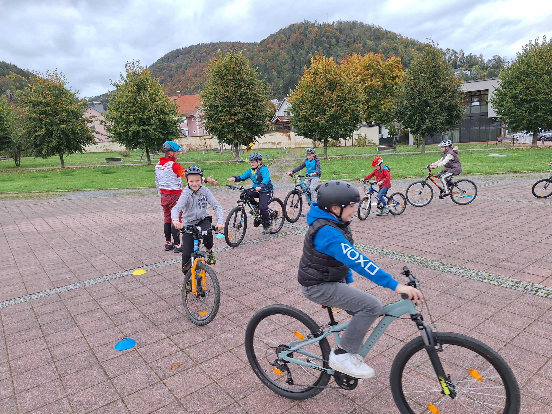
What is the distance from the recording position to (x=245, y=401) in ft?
9.48

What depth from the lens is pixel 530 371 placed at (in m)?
3.05

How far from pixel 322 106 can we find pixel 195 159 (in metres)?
16.1

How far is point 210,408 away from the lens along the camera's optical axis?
2820 millimetres

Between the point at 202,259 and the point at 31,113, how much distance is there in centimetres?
3280

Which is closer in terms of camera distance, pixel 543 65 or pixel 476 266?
pixel 476 266

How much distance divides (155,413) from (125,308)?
2.16 metres

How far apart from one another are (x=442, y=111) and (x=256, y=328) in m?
31.1

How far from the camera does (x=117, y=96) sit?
2972cm

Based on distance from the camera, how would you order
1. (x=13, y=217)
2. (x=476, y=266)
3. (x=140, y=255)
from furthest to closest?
1. (x=13, y=217)
2. (x=140, y=255)
3. (x=476, y=266)

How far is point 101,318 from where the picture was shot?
4.43 meters

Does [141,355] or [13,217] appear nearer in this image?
[141,355]

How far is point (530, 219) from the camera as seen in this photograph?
8086mm

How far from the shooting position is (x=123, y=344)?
3.79 metres

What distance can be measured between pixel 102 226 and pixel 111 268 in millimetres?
3964

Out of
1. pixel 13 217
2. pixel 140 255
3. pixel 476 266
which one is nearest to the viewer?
pixel 476 266

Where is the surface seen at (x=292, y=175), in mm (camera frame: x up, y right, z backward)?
(859, 452, -9742)

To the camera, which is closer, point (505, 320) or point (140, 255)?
point (505, 320)

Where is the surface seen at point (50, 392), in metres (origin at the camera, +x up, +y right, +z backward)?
(-1.62, -1.97, -3.10)

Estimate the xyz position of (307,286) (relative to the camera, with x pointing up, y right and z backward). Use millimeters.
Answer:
(-593, 232, -2648)

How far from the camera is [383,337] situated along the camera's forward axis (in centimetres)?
371

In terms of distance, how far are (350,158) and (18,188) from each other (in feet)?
75.3

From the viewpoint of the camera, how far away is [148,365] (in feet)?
11.2
